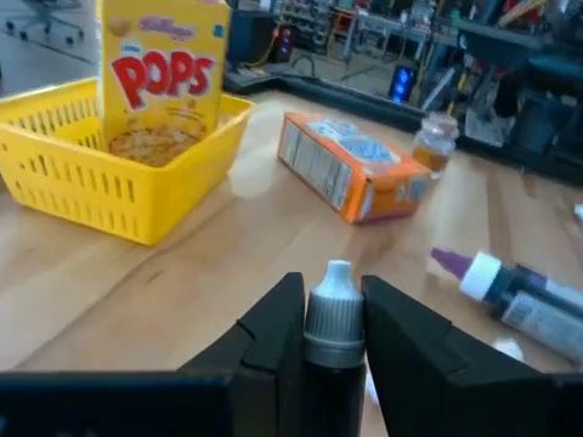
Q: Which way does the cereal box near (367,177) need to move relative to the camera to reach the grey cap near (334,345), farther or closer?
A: closer
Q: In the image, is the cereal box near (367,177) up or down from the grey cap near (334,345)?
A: up
